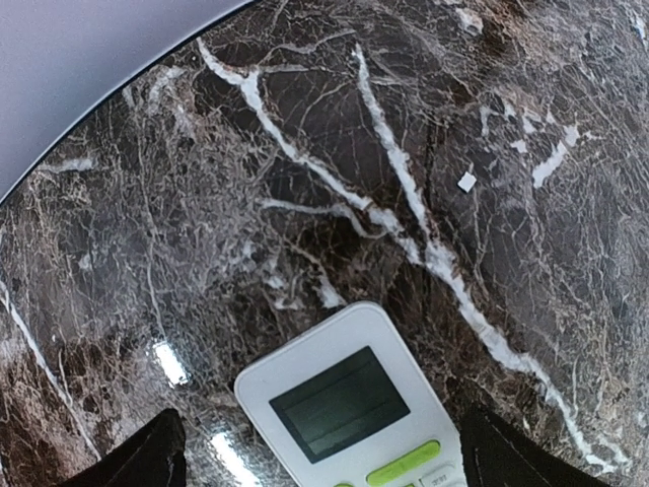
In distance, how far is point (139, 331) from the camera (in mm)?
123

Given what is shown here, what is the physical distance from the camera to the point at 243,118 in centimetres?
12.7

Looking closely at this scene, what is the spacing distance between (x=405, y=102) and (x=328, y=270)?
70 millimetres

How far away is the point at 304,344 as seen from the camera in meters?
0.110

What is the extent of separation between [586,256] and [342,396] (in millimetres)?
110

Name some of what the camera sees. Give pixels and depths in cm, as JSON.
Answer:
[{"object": "small white fleck", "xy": [466, 182], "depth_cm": 11.7}, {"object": "remote", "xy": [350, 401], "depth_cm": 10.7}]

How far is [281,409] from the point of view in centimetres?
10.8

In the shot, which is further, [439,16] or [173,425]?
[439,16]

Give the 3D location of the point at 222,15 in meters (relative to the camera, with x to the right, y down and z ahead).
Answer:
(-0.044, -0.107, 0.134)

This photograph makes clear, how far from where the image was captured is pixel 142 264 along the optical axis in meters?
0.125

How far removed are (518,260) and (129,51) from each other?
19.7 cm

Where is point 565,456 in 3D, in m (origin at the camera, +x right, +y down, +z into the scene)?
(0.107, 0.090, 0.103)

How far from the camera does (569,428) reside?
0.343 feet

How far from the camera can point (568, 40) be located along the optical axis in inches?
4.69

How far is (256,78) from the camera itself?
12.9cm

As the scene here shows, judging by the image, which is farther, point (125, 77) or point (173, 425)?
point (125, 77)

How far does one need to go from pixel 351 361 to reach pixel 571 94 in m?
0.148

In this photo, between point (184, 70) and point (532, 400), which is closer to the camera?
point (532, 400)
